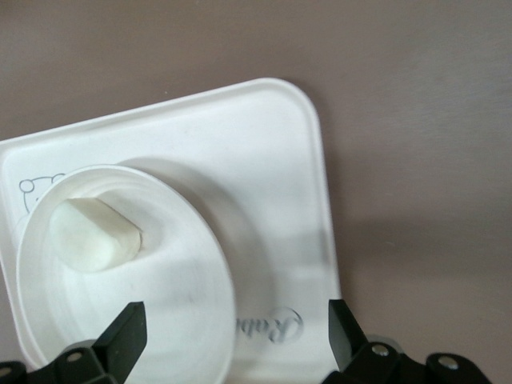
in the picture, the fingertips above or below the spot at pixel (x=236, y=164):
Below.
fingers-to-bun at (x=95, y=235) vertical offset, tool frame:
2.1 cm up.
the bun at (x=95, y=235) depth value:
22.7 cm.
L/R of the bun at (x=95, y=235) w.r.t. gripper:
Left.
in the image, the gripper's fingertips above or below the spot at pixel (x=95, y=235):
Below.
